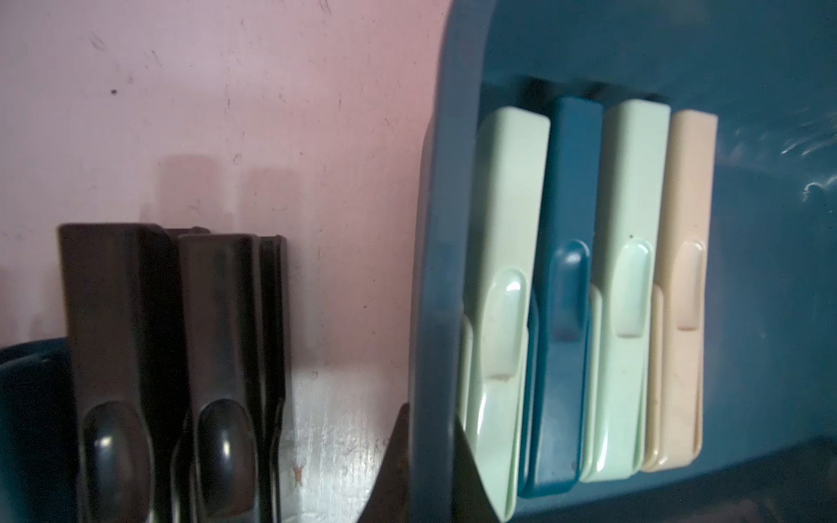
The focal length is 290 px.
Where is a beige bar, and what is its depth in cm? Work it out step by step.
Location: (675, 364)
Edges: (671, 468), (691, 110)
Size in pixels = √((691 - 671)² + (468 - 110)²) = 359 px
Actual size ≈ 13.9 cm
Distance from the camera = focal length × actual size / size in pixels = 290 × 13.9 / 359 = 11.2 cm
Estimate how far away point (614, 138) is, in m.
0.112
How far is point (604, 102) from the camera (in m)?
0.120
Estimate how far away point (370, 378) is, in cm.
13.2
